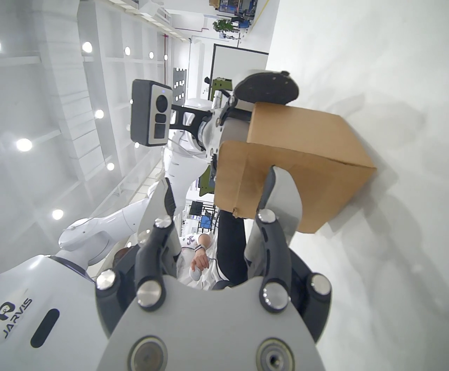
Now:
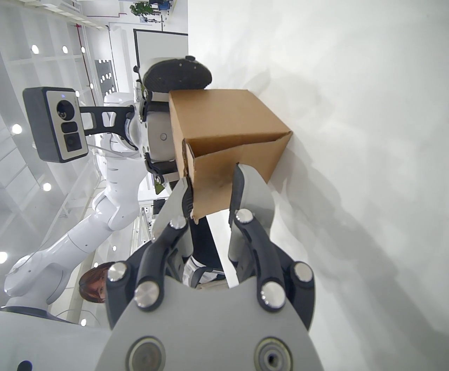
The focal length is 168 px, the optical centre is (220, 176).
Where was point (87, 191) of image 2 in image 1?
[140, 178]
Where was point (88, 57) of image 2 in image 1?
[169, 64]
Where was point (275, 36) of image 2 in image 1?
[379, 63]
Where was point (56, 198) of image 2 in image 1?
[115, 178]
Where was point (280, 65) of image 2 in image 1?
[380, 92]
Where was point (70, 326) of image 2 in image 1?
hidden
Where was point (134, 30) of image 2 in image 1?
[215, 44]
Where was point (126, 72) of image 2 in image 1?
[197, 82]
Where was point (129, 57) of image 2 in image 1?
[203, 68]
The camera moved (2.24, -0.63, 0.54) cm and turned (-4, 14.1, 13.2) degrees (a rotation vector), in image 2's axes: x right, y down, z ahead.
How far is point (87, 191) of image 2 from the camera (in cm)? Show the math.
In image 1: (140, 178)
Lens distortion: too large to triangulate
Depth ≈ 505.9 cm
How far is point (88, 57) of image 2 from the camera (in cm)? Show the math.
In image 1: (169, 64)
Lens distortion: too large to triangulate
Depth ≈ 487.9 cm
